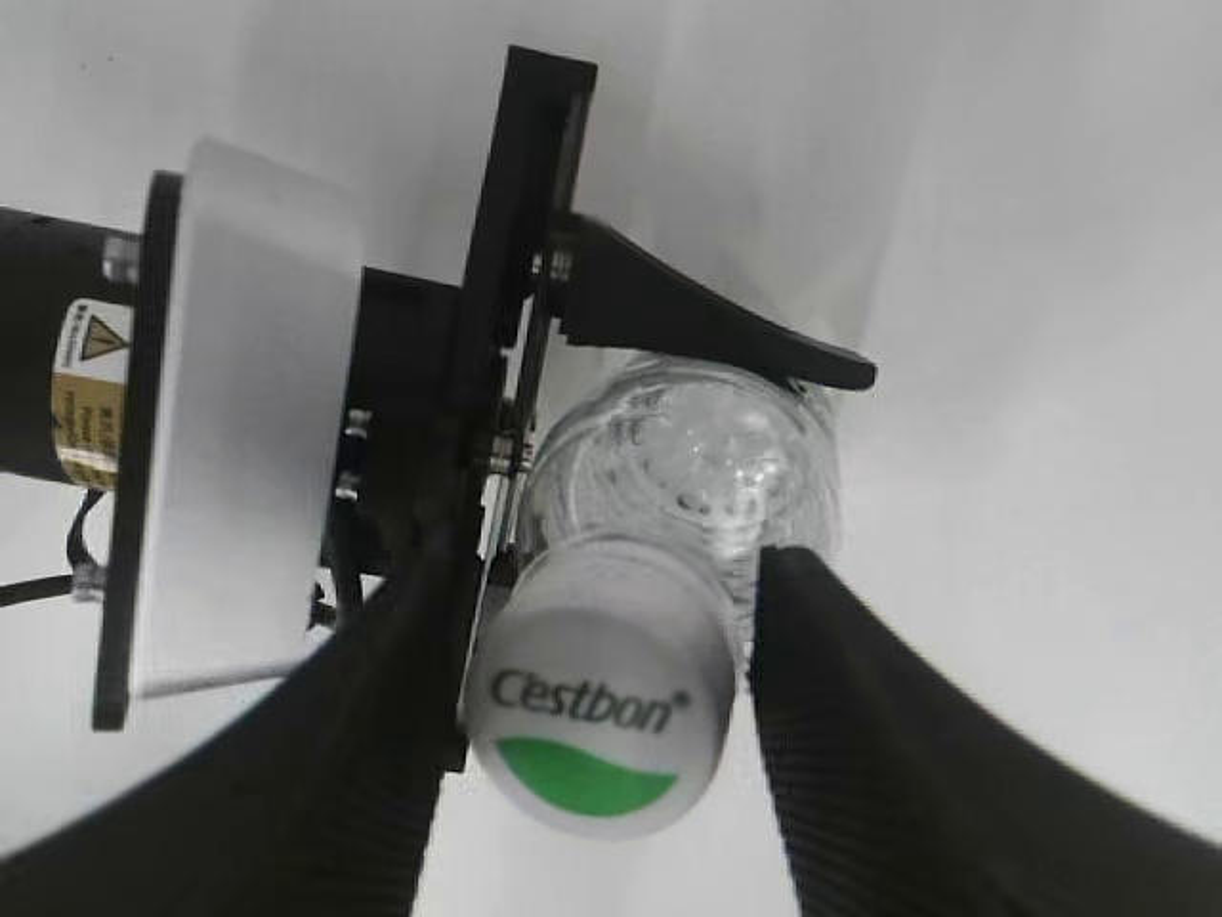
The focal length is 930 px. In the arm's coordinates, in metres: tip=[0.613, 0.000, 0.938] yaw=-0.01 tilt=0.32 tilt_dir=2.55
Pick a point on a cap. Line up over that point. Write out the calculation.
Cap: at (598, 717)
Going straight down, the gripper lands at: (606, 620)
Error right in the image: about 0.003 m
Error up in the image: about -0.005 m
Image right, in the arm's axes = (cos(yaw), sin(yaw)) = (cos(-0.01), sin(-0.01)) = (1.000, -0.010)
Image up, in the arm's axes = (-sin(yaw), cos(yaw)) = (0.010, 1.000)
Move = error right * image right + error up * image up = 0.003 * (1.000, -0.010) + (-0.005) * (0.010, 1.000) = (0.003, -0.005) m
Goal = tip + move = (0.613, 0.000) + (0.003, -0.005) = (0.616, -0.005) m
Length of the move = sqrt(0.003^2 + (-0.005)^2) = 0.006 m
Lined up already (within 0.02 m)? 0.006 < 0.02, so yes
